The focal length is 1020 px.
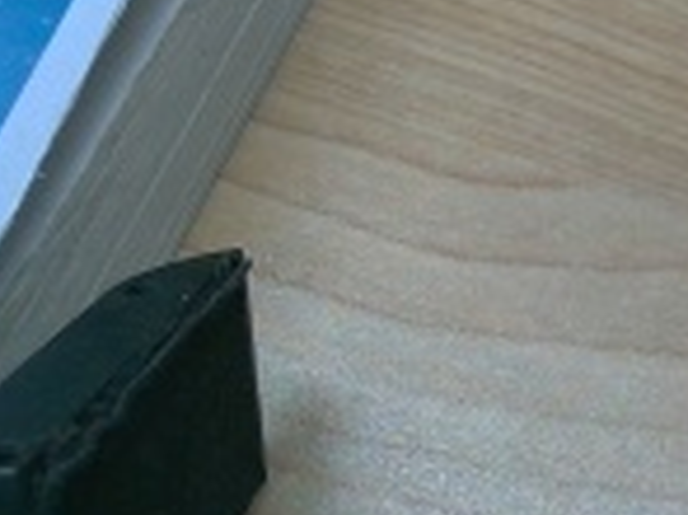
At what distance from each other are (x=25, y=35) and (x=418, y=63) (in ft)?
0.144

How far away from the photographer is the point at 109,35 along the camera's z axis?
4.09 inches

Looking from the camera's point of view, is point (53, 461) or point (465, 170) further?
point (465, 170)

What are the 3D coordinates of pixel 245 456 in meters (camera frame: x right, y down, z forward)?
(-0.008, 0.018, 0.096)

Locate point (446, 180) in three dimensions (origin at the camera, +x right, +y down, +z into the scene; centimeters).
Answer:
(1.2, -0.9, 11.8)

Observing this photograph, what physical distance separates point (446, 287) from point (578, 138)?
0.024m

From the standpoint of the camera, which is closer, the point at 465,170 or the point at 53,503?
the point at 53,503

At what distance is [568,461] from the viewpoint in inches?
3.93

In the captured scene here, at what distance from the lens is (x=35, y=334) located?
0.335 ft

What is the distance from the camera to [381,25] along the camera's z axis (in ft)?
0.427

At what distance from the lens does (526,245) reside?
0.367ft

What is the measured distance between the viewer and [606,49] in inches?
4.81

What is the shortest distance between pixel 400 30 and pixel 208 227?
34 mm

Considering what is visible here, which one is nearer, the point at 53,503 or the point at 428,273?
the point at 53,503

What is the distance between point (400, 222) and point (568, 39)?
1.27 inches

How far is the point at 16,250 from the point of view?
9.9 cm

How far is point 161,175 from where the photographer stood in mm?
113

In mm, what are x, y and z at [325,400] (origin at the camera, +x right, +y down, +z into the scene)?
(-1, 15, 108)

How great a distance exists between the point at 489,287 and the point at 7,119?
49 mm

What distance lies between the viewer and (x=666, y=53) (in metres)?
0.120
